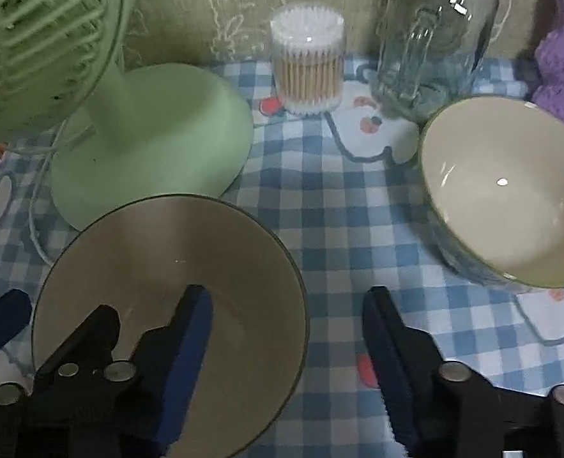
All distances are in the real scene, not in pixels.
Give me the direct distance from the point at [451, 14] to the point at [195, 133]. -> 7.6 inches
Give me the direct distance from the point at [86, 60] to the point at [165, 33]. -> 8.8 inches
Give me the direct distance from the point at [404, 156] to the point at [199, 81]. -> 6.8 inches
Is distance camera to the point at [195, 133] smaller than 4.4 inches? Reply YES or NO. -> NO
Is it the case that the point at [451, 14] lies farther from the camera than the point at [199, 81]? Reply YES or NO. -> NO
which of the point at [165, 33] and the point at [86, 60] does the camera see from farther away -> the point at [165, 33]
